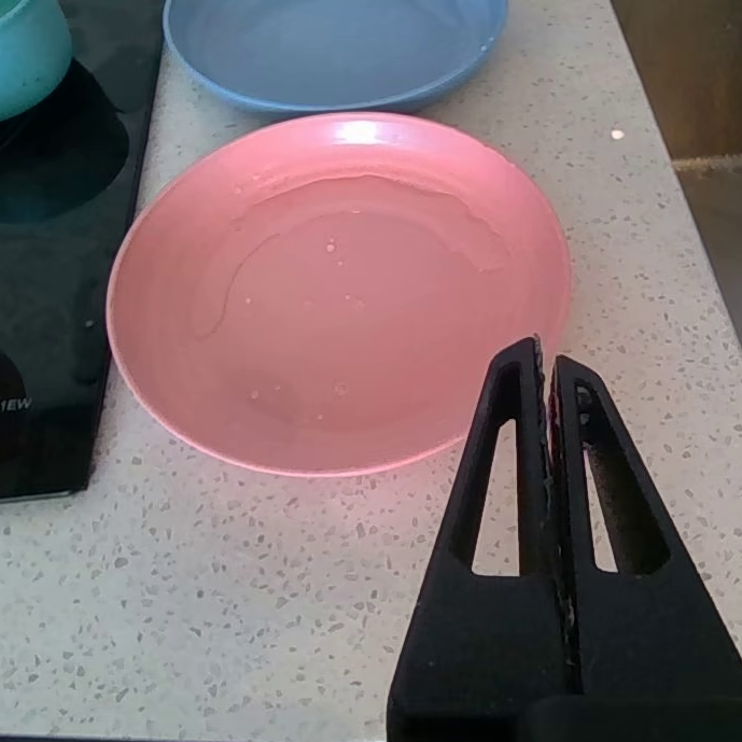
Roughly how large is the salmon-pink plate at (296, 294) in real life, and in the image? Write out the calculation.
Real size ≈ 19.2 cm
Edge pixels: (108, 294), (568, 294)
Apparent size = 568 - 108 = 460 px
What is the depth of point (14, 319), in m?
0.319
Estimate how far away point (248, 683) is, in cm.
24.4
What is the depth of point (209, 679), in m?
0.245
